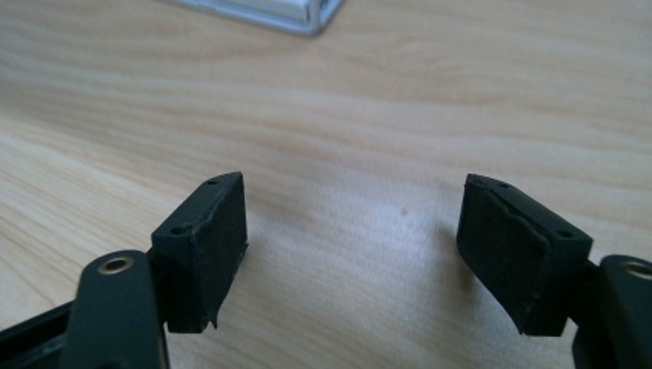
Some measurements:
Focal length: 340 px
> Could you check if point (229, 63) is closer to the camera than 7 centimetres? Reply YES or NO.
NO
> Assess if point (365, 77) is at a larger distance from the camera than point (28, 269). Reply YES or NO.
YES
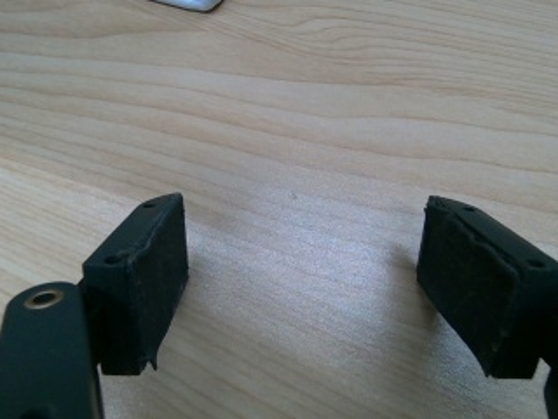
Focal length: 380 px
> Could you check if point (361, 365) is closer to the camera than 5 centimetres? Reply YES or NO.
NO
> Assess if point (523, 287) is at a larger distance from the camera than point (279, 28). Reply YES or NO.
NO
